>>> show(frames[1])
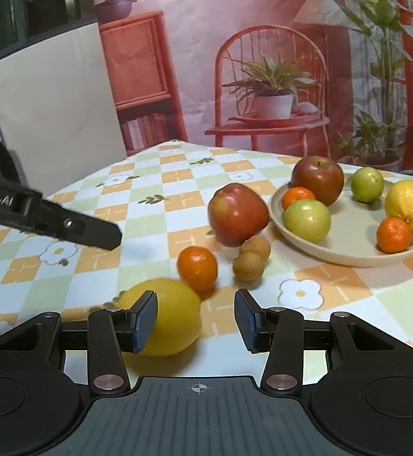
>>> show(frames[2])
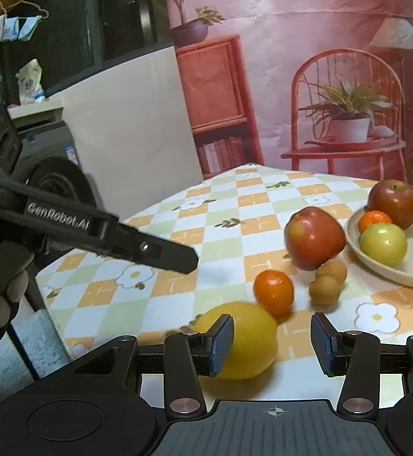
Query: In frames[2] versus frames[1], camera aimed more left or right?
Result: Left
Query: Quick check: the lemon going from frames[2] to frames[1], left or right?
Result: Left
